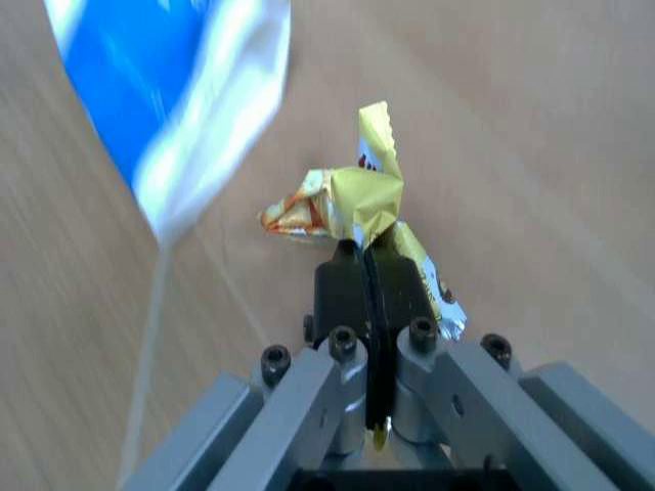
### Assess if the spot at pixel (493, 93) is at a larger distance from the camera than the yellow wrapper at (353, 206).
Yes

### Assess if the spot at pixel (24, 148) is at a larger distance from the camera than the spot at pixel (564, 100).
Yes

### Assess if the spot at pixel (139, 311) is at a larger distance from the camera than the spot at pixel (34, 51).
No

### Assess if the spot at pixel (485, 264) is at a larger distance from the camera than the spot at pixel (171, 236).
No

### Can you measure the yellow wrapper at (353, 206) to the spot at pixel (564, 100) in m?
0.166

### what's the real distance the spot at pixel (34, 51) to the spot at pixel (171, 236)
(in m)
0.194

